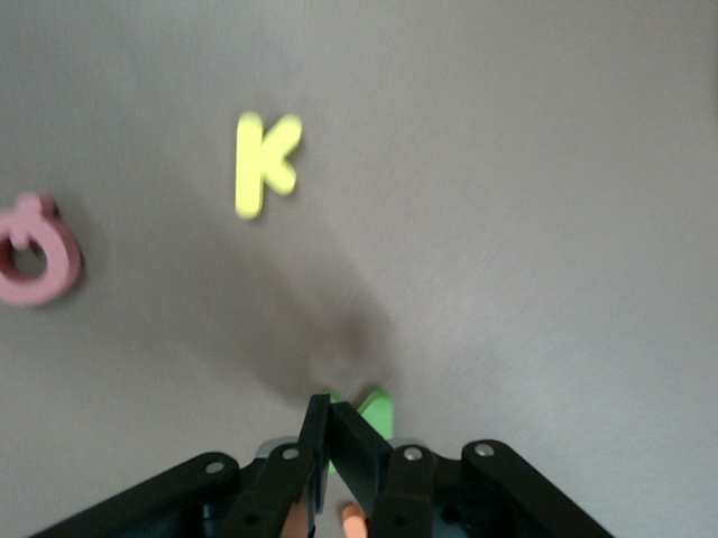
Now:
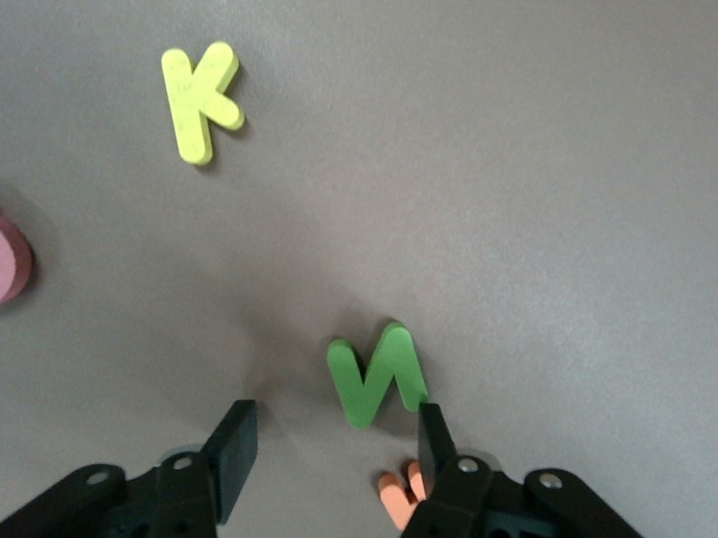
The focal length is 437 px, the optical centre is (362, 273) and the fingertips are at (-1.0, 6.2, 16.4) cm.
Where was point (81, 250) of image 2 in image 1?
[126, 264]
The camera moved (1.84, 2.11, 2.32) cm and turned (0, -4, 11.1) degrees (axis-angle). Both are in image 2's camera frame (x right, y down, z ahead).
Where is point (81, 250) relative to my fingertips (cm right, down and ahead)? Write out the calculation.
In image 1: (126, 264)
Lens distortion: small
With the camera's turn undone = (126, 264) rotated by (0, 4, -11.1) degrees = (166, 305)
Parallax in x = 166 - 81 = 85 px
Pixels from centre = 166 - 362 = -196 px
Depth = (focal length * move right - pixels from centre * move ahead) / parallax = (437 * 1.84 - (-196) * 2.32) / 85 = (804.08 - (-454.72)) / 85 = 1258.8 / 85 = 14.8 cm
Right of the camera = (x - centre x) * depth / focal length = (81 - 362) * 14.8 / 437 = -9.5 cm
Down from the camera = (y - centre y) * depth / focal length = (250 - 273) * 14.8 / 437 = -0.8 cm
From the fingertips = (right, down, depth) - fingertips = (-9.5, -0.8, 14.8) - (-1.0, 6.2, 16.4) = (-8.5, -7.0, -1.6) cm
Between the fingers? no
